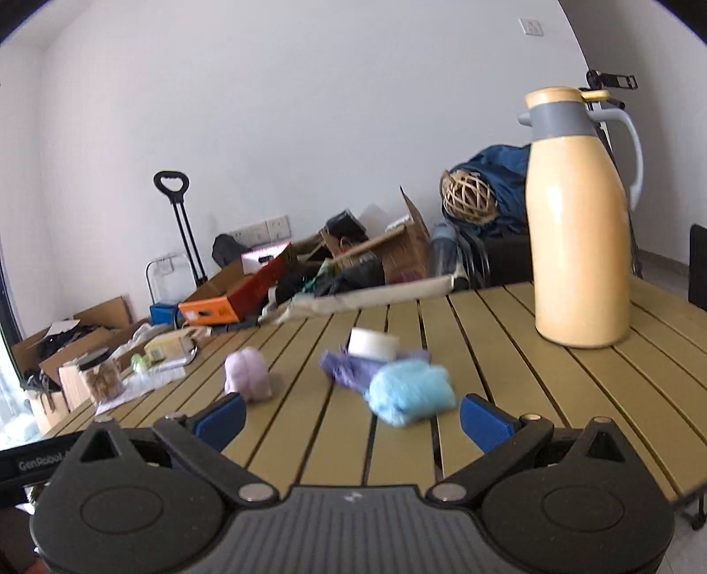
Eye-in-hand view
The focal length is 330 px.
### To drag the white tape roll away from the lilac wad at x=248, y=373, should I pull it rightward in the picture?
Yes

### Hauling the lilac wad at x=248, y=373 over to the pale blue fluffy wad at x=411, y=391, which side of the lilac wad at x=248, y=373 is the trailing side, left or right?
Left

